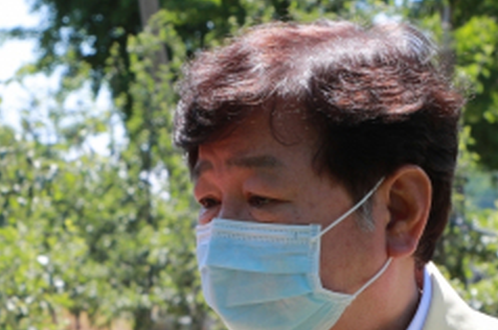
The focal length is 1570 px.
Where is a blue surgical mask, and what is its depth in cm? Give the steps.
Pixel: (270, 283)
Endpoints: (197, 247), (340, 314)
Apparent size = sqrt((340 - 197)**2 + (314 - 247)**2) = 158 px
Physical size ~ 11.8 cm
Distance from the camera = focal length * physical size / apparent size = 1570 * 11.8 / 158 = 117.3 cm
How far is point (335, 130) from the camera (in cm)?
114.0
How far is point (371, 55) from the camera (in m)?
1.165
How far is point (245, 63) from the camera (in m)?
1.168
